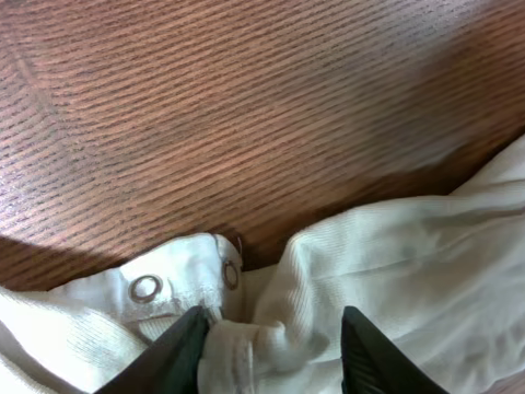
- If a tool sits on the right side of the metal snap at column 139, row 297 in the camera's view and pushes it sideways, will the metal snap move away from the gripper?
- yes
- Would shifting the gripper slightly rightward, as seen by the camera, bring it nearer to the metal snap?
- no
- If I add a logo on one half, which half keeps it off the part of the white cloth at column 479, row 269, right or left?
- left
